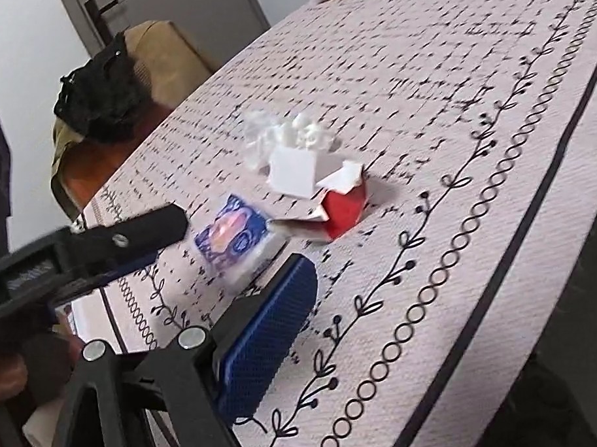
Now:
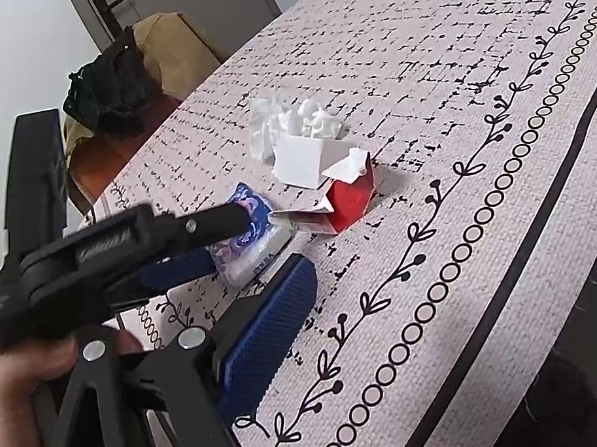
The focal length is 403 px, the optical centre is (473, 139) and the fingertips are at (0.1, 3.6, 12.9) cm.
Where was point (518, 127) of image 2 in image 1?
[503, 143]
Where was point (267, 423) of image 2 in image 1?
[265, 419]
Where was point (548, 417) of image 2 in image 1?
[531, 422]
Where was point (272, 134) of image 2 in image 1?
[268, 146]
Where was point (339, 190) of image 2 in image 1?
[333, 200]
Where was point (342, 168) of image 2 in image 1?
[336, 179]
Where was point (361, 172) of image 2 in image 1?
[356, 183]
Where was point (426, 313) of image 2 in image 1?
[417, 314]
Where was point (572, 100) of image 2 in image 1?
[553, 119]
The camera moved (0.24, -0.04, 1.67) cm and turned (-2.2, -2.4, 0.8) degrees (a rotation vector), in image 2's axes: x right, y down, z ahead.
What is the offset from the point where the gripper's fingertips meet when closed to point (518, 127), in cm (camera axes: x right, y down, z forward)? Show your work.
Match in image 1: (503, 143)
Lens distortion: small
Without the rotation = (503, 143) rotated by (2.2, 2.4, -0.8) degrees = (520, 127)
Shift in x = 520 - 518 = 2 px, too small to triangulate
Estimated depth: about 24.7 cm
Right of the camera = (x - centre x) * depth / focal length = (518 - 473) * 24.7 / 403 = 2.8 cm
Down from the camera = (y - centre y) * depth / focal length = (127 - 139) * 24.7 / 403 = -0.7 cm
From the fingertips = (right, down, depth) - fingertips = (2.8, -0.7, 24.7) - (0.1, 3.6, 12.9) = (2.7, -4.3, 11.8) cm
Between the fingers? no
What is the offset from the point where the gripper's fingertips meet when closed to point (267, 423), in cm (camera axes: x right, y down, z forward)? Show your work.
Match in image 1: (265, 419)
Lens distortion: noticeable, but triangulation still works here
Without the rotation = (265, 419) rotated by (2.2, 2.4, -0.8) degrees = (294, 394)
Shift in y = 394 - 423 = -29 px
Pixels from centre = 394 - 139 = 255 px
Depth = (focal length * move down - pixels from centre * move ahead) / shift = (403 * (-0.04) - 255 * 1.67) / (-29) = (-16.12 - 425.85) / (-29) = -441.97 / (-29) = 15.2 cm
Right of the camera: about -10.9 cm
Down from the camera: about 15.0 cm
From the fingertips = (right, down, depth) - fingertips = (-10.9, 15.0, 15.2) - (0.1, 3.6, 12.9) = (-11.0, 11.4, 2.3) cm
Between the fingers? no
